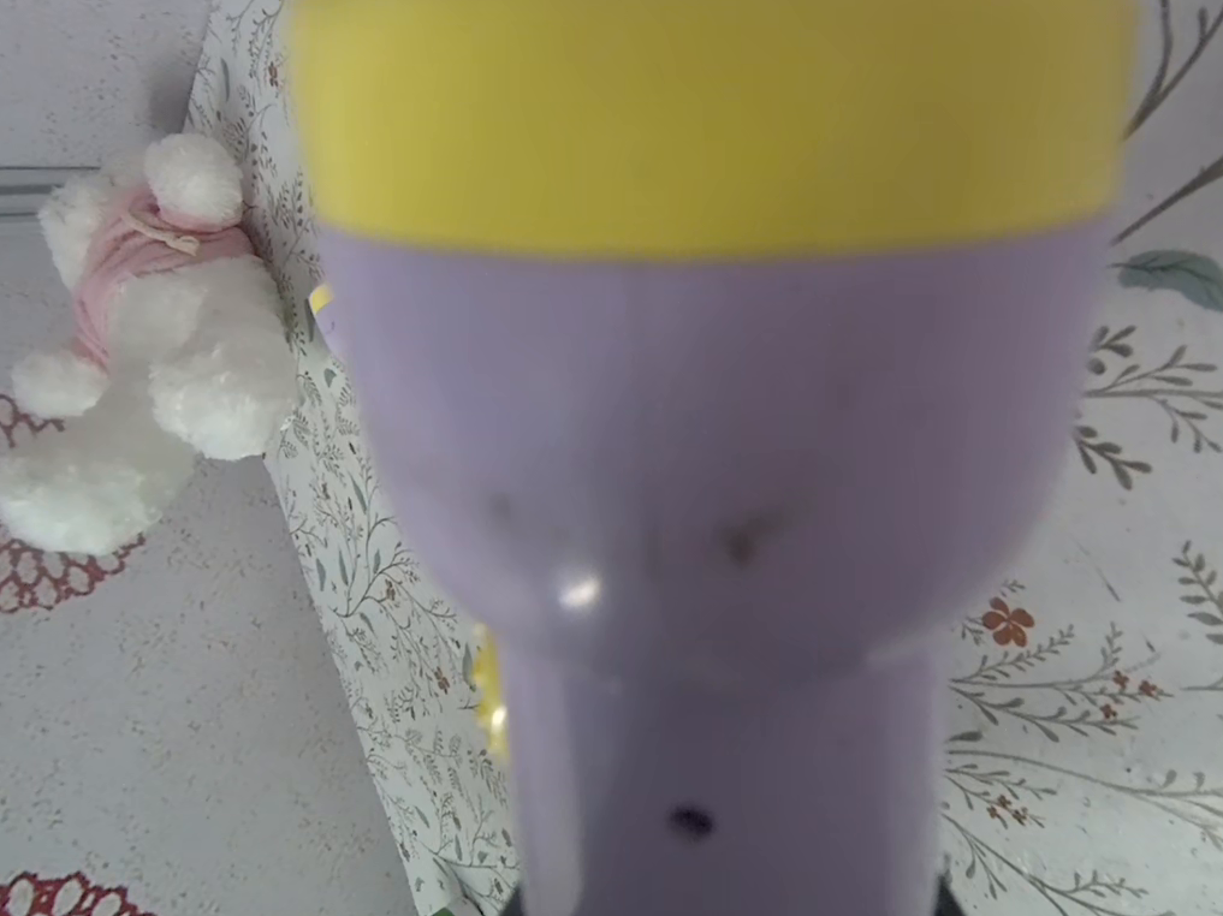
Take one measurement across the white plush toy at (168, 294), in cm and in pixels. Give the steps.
True span ≈ 25.2 cm
Edge pixels: (121, 546), (199, 136)
Apparent span = √((199 - 121)² + (546 - 136)²) = 417 px
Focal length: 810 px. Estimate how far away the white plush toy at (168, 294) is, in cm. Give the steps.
Depth = focal length · true span / apparent span = 810 · 25.2 / 417 = 48.9 cm
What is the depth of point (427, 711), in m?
0.581
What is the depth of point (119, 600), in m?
0.689
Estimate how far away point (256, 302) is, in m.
0.534
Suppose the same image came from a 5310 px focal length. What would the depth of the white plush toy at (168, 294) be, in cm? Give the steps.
Depth = focal length · true span / apparent span = 5310 · 25.2 / 417 = 320.9 cm
